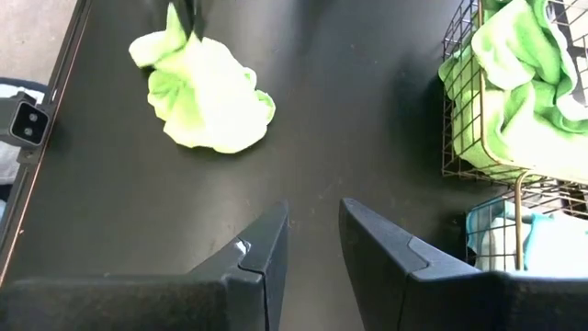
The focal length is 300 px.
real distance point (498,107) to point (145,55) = 427 mm
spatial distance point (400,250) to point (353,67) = 422 mm
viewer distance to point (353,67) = 450 mm
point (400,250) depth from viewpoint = 68 mm
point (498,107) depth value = 339 mm
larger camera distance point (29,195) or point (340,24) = point (340,24)
